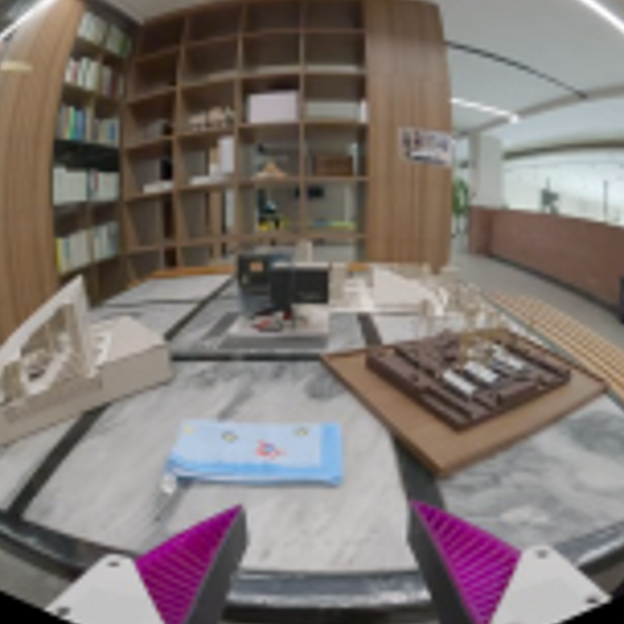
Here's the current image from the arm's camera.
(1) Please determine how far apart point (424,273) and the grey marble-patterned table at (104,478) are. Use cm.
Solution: About 144.6 centimetres, straight-line.
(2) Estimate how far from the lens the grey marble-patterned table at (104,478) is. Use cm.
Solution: Approximately 42.5 centimetres.
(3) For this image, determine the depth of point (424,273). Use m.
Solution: Maybe 1.547 metres.
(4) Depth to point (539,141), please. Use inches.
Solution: About 193.3 inches from the camera.
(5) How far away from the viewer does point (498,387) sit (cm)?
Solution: It's about 59.9 centimetres away.
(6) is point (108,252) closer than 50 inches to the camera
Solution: No
